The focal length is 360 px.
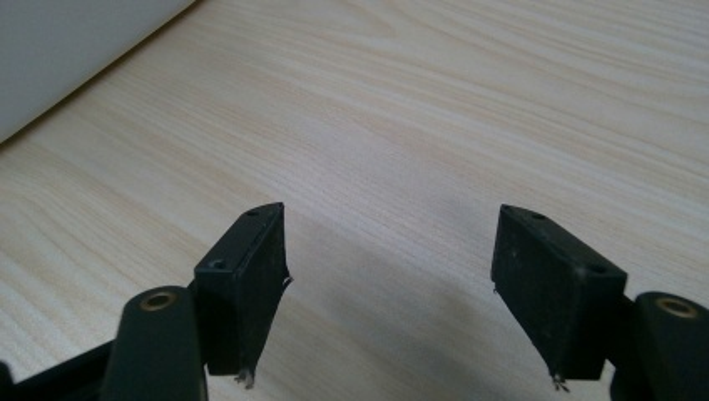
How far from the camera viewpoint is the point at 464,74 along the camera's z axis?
168 mm

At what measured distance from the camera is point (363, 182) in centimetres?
14.4

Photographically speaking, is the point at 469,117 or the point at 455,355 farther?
the point at 469,117

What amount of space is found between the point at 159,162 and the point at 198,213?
1.24 inches

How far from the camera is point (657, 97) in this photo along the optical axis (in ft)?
0.519

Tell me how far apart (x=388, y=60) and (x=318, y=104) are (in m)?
0.041

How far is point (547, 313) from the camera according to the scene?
0.074m

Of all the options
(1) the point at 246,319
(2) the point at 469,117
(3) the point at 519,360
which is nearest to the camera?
(1) the point at 246,319

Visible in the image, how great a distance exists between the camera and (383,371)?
0.113 meters

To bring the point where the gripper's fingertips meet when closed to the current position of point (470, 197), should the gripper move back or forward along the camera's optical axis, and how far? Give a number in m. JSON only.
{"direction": "forward", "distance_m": 0.027}

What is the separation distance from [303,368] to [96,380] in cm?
6.6

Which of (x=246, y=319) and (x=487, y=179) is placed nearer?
(x=246, y=319)

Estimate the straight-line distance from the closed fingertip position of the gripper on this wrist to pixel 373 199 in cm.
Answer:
2.9

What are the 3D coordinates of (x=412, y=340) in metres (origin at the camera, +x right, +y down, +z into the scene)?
(0.019, 0.045, 0.117)

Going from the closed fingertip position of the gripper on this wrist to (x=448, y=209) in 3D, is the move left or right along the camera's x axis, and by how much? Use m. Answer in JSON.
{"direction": "right", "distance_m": 0.027}

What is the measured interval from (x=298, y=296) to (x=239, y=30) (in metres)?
0.141

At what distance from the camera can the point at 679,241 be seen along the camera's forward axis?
129 mm

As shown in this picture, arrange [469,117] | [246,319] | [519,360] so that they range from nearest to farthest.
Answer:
[246,319] < [519,360] < [469,117]

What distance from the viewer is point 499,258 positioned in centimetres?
9.4

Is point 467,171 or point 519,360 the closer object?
point 519,360

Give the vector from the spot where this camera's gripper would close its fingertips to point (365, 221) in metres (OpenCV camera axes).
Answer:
(-0.005, 0.001, 0.024)

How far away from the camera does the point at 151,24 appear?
0.175m

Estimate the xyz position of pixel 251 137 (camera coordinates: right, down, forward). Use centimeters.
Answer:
(-4.4, -2.7, 15.6)

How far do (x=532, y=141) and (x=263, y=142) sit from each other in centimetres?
11.3

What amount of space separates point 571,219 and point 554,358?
3.10 inches

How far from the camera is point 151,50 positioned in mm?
182

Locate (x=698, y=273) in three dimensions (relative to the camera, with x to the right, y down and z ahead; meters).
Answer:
(0.118, 0.025, 0.124)
